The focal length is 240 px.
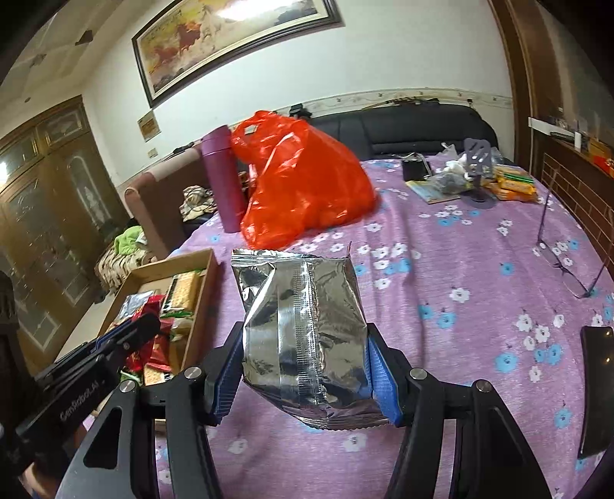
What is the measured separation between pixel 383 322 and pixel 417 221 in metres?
0.207

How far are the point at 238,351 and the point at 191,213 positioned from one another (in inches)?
57.12

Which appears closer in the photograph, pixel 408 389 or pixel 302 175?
pixel 408 389

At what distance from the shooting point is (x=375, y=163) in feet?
2.002

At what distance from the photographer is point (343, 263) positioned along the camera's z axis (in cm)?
12.4

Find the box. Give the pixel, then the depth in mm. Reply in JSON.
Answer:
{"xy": [203, 292], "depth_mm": 311}

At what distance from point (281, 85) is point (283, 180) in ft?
5.199

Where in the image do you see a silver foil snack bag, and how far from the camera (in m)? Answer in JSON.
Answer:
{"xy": [303, 326], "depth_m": 0.101}

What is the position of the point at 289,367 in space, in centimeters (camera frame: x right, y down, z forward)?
(-0.6, 4.2, 9.1)

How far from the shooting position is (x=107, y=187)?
2.286m

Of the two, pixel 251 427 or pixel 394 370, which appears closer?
pixel 394 370

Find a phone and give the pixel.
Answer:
(595, 388)

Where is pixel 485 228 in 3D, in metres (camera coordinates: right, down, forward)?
(0.299, -0.059, 0.300)

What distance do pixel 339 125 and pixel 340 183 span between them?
122.9 cm

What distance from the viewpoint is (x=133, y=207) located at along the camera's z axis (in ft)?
3.726

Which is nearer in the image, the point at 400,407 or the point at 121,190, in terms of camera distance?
the point at 400,407

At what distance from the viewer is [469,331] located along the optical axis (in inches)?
7.76

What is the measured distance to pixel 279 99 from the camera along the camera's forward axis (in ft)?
4.787

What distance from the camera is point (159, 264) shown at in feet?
1.295

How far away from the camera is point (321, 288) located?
0.113 meters
